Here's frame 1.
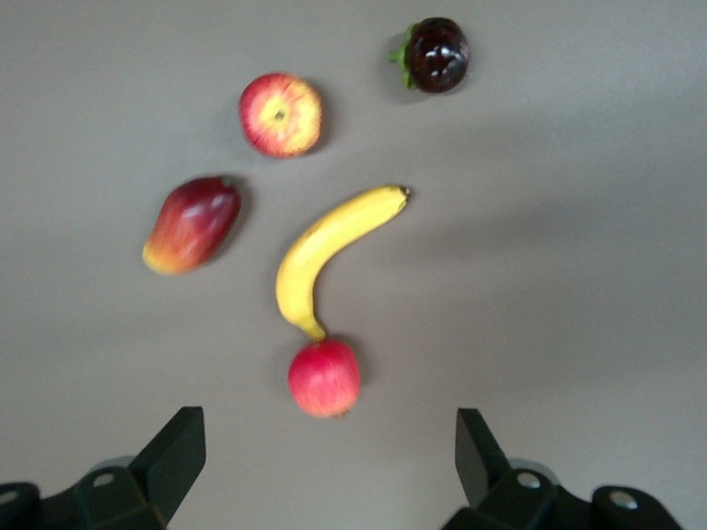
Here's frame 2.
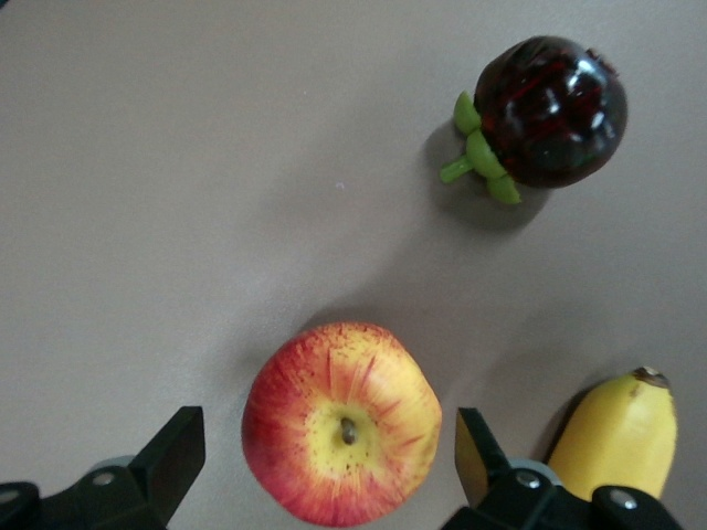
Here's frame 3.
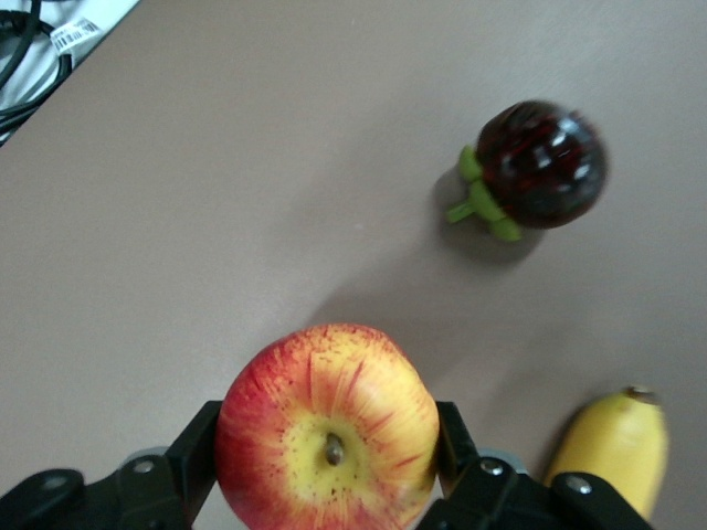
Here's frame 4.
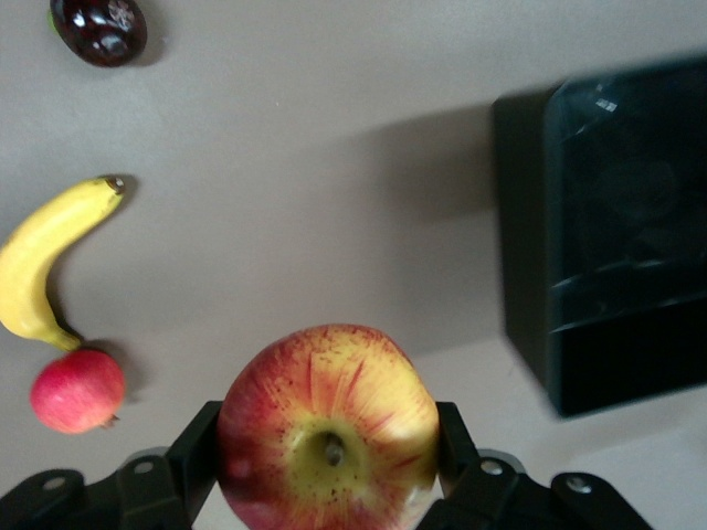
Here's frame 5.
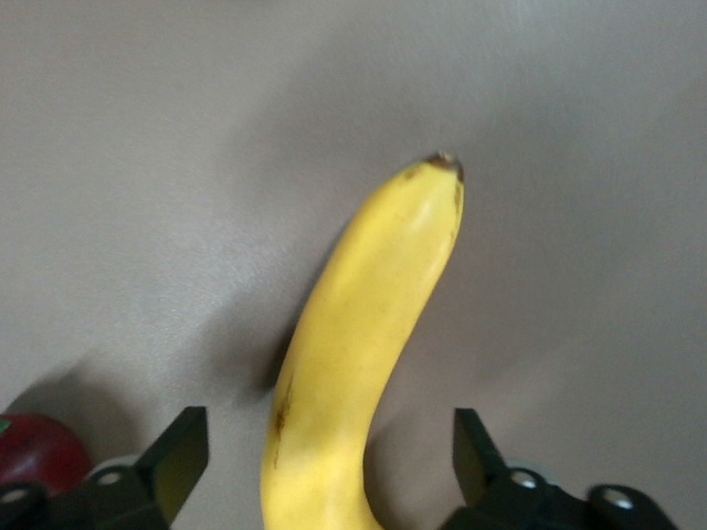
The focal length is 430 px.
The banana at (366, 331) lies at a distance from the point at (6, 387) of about 152 mm.
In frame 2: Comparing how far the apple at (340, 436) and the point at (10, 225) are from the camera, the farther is the point at (10, 225).
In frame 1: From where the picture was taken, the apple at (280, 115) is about 369 mm away.
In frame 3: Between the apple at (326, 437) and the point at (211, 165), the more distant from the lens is the point at (211, 165).
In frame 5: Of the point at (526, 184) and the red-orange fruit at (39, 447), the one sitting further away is the point at (526, 184).
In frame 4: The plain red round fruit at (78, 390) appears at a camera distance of 398 mm.
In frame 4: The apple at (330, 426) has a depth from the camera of 123 mm.
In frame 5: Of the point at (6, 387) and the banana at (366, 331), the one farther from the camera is the point at (6, 387).
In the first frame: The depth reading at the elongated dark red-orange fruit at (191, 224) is 410 mm.
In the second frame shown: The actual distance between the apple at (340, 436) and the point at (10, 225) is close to 194 mm.
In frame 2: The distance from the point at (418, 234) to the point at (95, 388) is 175 mm.
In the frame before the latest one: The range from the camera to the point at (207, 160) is 391 mm.
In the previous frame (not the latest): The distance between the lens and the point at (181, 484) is 117 mm.
